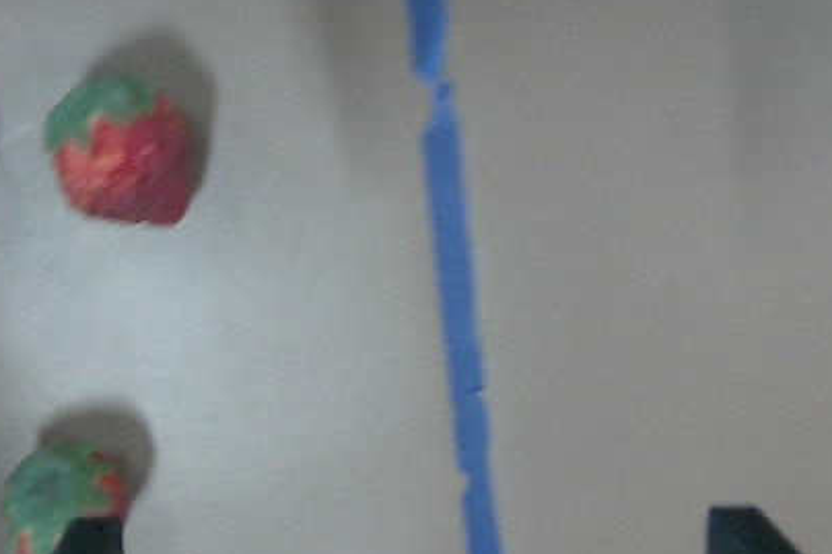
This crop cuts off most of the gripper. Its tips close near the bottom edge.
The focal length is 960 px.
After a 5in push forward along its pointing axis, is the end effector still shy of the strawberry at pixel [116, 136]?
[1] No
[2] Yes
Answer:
[1]
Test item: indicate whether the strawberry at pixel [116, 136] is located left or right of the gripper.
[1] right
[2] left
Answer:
[2]
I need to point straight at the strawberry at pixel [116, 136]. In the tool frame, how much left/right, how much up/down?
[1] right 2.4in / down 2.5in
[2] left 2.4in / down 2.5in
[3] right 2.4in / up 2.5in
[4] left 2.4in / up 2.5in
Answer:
[4]
